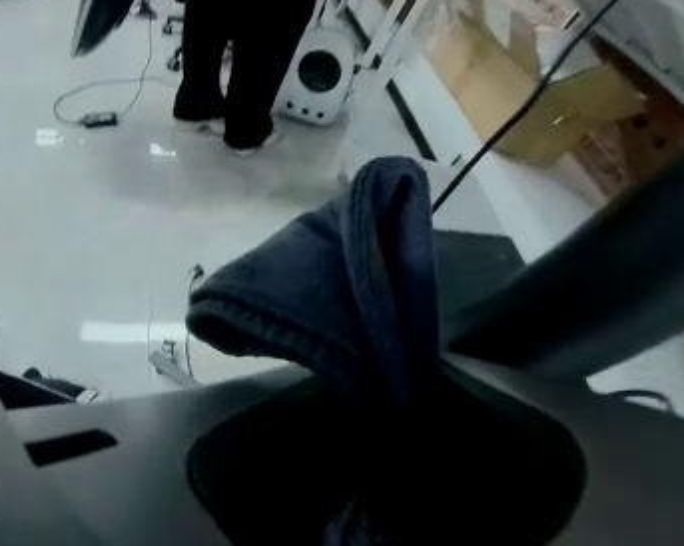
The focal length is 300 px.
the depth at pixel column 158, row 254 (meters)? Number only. 0.836
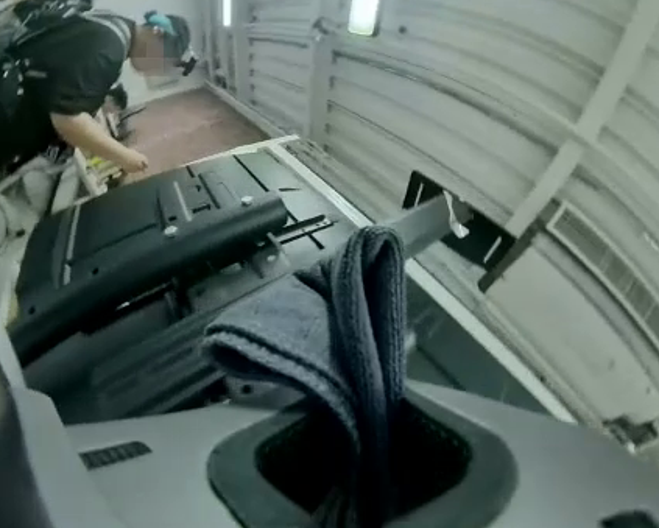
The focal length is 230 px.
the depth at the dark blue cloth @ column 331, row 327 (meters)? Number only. 0.094
